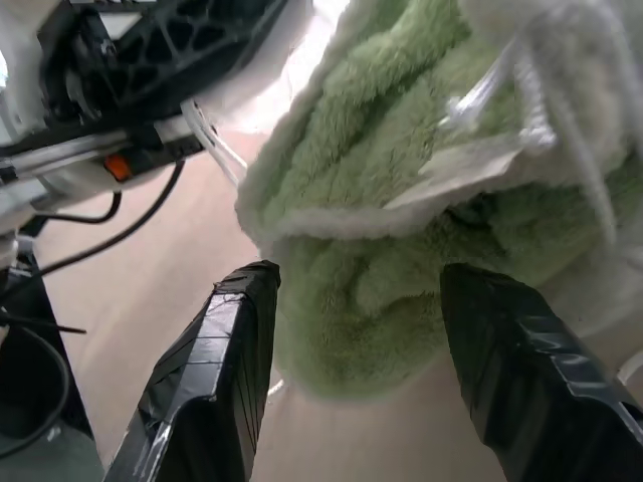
Question: What's the camera depth reading for the spot at <65, 164> in cm? Use a full sentence.
Answer: Along the camera's viewing axis, the spot at <65, 164> is 11.7 centimeters out.

Question: Between the spot at <365, 325> and the spot at <409, 166>, which is at greater depth? Use a full sentence.
Answer: Between the spot at <365, 325> and the spot at <409, 166>, the more distant from the lens is the spot at <365, 325>.

Question: How far does the spot at <367, 206> lie from the point of view of this shot in cm? Use a full sentence.
Answer: The range from the camera to the spot at <367, 206> is 8.8 centimeters.

